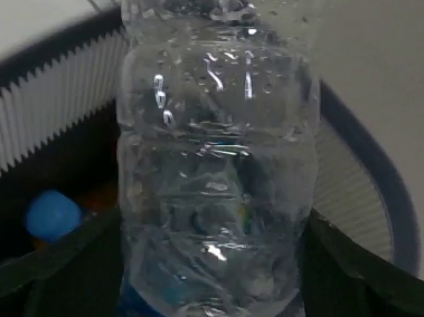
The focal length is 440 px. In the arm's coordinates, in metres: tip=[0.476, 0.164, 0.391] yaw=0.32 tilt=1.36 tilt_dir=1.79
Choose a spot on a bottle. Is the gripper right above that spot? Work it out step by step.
Bottle: at (215, 130)
Going straight down, the gripper lands at: (211, 216)
Gap right in the image ≈ -0.010 m
Gap up in the image ≈ 0.017 m
Image right, in the arm's axes = (cos(yaw), sin(yaw)) = (cos(0.32), sin(0.32)) = (0.949, 0.315)
Image up, in the arm's axes = (-sin(yaw), cos(yaw)) = (-0.315, 0.949)
Move = gap right × image right + gap up × image up = -0.010 × (0.949, 0.315) + 0.017 × (-0.315, 0.949) = (-0.015, 0.013) m
Goal = tip + move = (0.476, 0.164) + (-0.015, 0.013) = (0.461, 0.177) m
Length of the move = √((-0.015)² + 0.013²) = 0.01985 m
Lined up (within 0.02 m)? 0.01985 < 0.02, so yes
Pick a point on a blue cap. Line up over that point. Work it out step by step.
Blue cap: at (53, 215)
Going straight down, the gripper lands at: (211, 216)
Gap right in the image ≈ -0.046 m
Gap up in the image ≈ 0.046 m
Image right, in the arm's axes = (cos(yaw), sin(yaw)) = (cos(0.32), sin(0.32)) = (0.949, 0.315)
Image up, in the arm's axes = (-sin(yaw), cos(yaw)) = (-0.315, 0.949)
Move = gap right × image right + gap up × image up = -0.046 × (0.949, 0.315) + 0.046 × (-0.315, 0.949) = (-0.058, 0.029) m
Goal = tip + move = (0.476, 0.164) + (-0.058, 0.029) = (0.418, 0.193) m
Length of the move = √((-0.058)² + 0.029²) = 0.065 m
Lined up already (within 0.02 m)? 0.065 ≥ 0.02, so no
